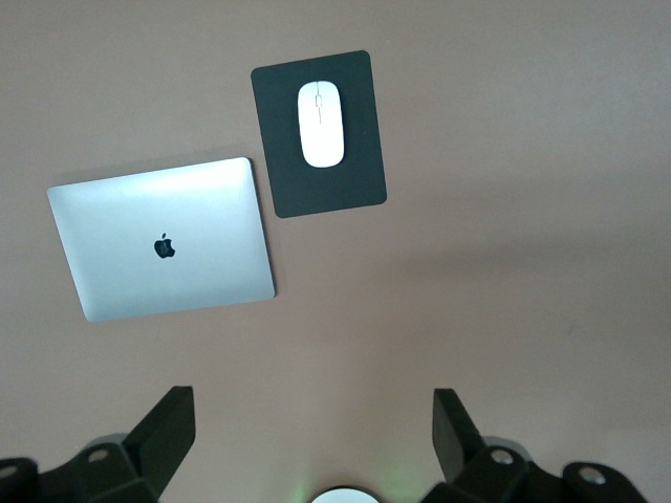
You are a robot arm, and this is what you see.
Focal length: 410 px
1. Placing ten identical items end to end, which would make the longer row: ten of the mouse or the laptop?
The laptop
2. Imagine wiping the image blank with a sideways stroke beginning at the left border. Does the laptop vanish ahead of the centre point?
Yes
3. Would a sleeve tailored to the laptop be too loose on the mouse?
Yes
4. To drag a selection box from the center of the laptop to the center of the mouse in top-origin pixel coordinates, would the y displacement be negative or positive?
Negative
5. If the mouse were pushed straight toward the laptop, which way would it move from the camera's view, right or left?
Left
